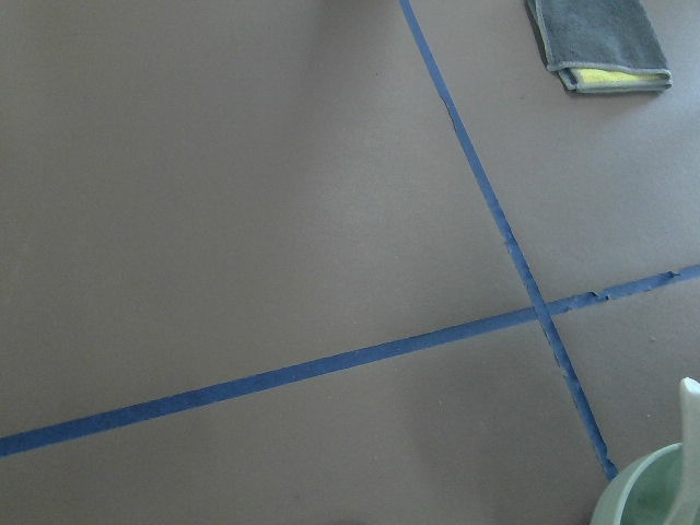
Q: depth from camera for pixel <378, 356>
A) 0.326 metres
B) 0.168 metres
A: A
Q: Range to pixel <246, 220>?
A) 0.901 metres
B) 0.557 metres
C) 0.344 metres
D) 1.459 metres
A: C
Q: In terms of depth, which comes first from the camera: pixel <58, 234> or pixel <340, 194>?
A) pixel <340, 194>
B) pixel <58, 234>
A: B
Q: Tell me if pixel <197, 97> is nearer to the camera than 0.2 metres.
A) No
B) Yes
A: A
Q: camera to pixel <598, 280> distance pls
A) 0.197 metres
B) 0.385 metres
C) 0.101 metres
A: B
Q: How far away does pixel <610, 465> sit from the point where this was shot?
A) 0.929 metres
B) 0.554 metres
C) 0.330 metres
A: C
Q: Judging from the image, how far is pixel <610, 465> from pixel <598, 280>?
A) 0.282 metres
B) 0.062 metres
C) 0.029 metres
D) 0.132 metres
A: D
